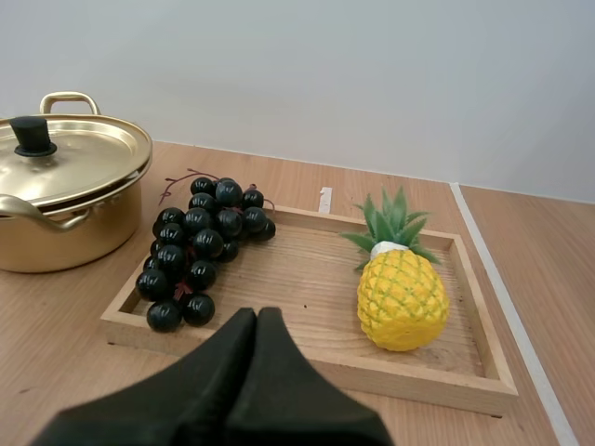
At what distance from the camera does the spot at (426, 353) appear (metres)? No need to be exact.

Maybe 0.25 metres.

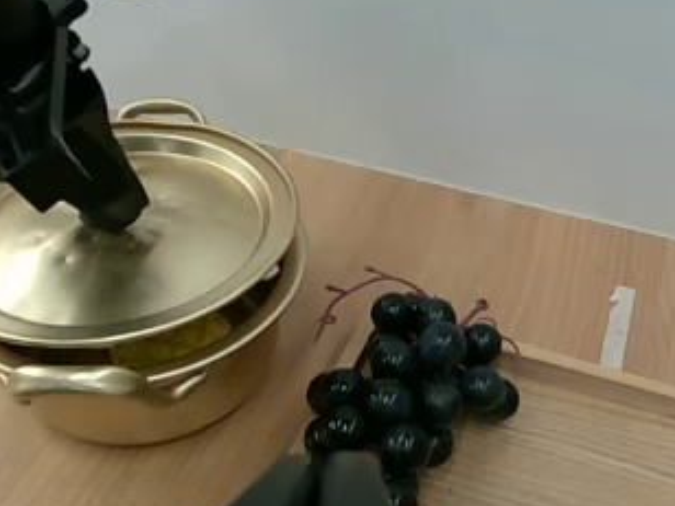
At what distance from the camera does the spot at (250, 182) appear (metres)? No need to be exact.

Maybe 0.44 metres.

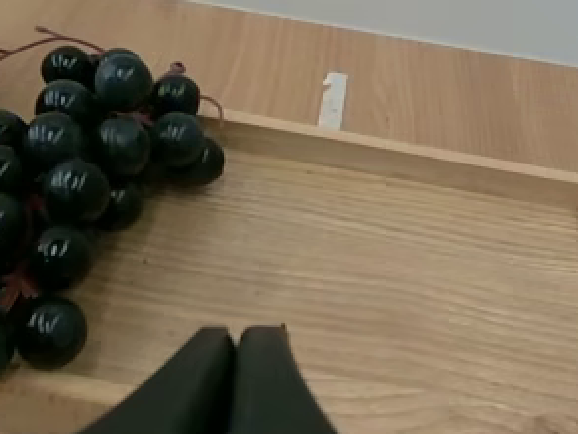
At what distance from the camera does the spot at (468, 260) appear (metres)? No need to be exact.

Maybe 0.31 metres.

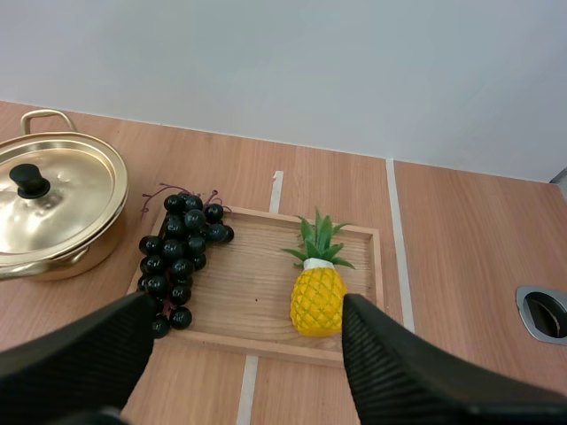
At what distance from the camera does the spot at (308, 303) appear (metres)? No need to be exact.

Maybe 0.32 metres.

